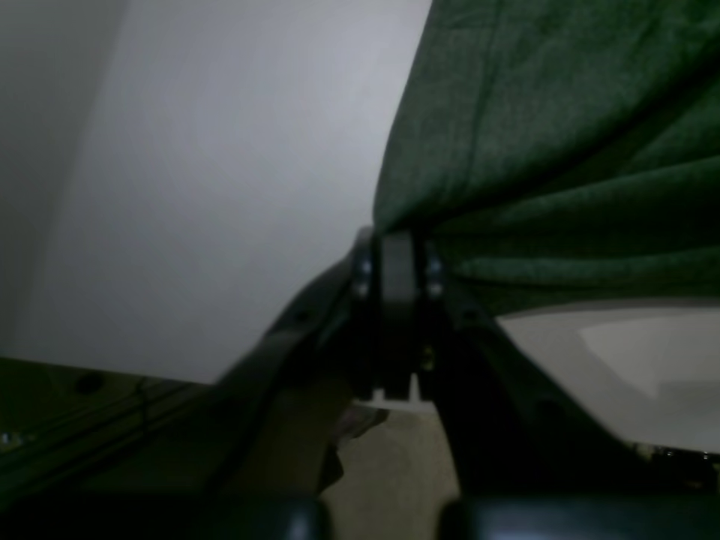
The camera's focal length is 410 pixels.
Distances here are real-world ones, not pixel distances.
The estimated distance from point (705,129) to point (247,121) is 23.4 centimetres.
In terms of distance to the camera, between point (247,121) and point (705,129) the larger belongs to point (247,121).
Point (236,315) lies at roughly 27.7 centimetres from the camera.
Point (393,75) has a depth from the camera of 21.6 centimetres.
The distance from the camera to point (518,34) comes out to 16.5 centimetres.
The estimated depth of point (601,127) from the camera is 14.8 centimetres.
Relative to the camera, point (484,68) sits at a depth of 16.8 centimetres.
